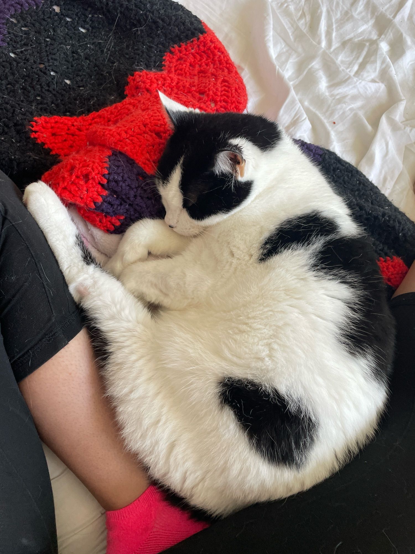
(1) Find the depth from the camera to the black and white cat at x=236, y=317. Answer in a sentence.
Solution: Seen from the camera, the black and white cat at x=236, y=317 lies at a depth of 35.0cm.
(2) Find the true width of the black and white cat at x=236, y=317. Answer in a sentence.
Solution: To fit around the black and white cat at x=236, y=317, the fingers should spread 25.0cm.
